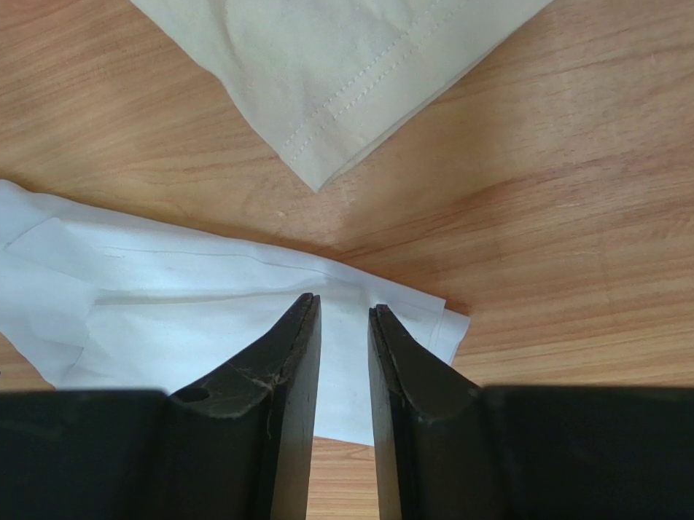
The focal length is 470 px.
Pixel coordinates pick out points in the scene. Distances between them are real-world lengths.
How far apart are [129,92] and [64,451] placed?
145 millimetres

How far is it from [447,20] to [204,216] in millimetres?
101

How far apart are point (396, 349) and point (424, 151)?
6.4 cm

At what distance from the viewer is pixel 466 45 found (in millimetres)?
114

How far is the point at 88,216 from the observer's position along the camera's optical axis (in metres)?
0.173

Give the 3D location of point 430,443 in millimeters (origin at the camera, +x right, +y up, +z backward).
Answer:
(8, -19, -48)

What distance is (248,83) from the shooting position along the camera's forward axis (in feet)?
0.437

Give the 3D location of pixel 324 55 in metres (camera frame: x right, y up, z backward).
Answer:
(-0.006, 0.055, -0.126)

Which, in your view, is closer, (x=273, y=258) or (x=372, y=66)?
(x=372, y=66)

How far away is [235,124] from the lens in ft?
0.481

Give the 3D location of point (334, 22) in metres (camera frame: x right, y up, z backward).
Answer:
(-0.003, 0.062, -0.122)

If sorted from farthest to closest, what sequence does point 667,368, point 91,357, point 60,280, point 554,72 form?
1. point 91,357
2. point 60,280
3. point 667,368
4. point 554,72

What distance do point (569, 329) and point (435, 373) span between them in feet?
0.290

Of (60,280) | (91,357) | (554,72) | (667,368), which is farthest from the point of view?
(91,357)

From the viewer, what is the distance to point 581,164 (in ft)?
0.421

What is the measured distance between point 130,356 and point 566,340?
0.176 metres

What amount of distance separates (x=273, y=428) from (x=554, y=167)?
10.6 centimetres

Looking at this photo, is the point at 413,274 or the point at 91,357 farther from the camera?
the point at 91,357

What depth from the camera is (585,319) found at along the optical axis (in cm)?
15.1

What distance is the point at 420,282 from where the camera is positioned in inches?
6.25

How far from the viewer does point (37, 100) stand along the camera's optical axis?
0.159 meters

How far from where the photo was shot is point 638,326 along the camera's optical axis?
14.8 centimetres

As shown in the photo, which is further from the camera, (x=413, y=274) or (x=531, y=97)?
(x=413, y=274)
